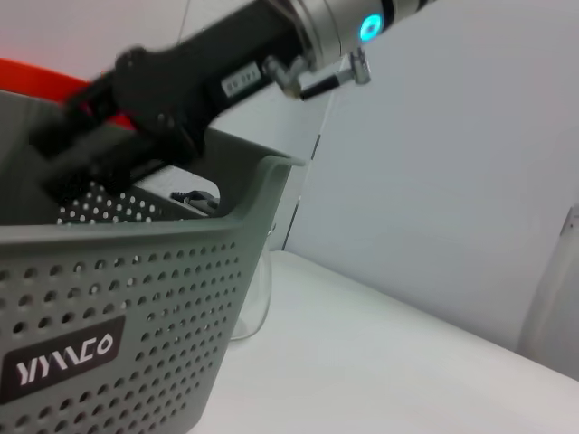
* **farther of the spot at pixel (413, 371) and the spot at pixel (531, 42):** the spot at pixel (531, 42)
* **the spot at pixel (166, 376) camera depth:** 29.7 centimetres
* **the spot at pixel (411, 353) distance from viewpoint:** 64.3 centimetres
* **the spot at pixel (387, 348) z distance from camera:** 63.6 centimetres
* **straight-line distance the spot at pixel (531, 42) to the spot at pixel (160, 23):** 53.3 centimetres
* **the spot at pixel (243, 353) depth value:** 50.5 centimetres
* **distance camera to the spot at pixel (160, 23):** 53.6 centimetres
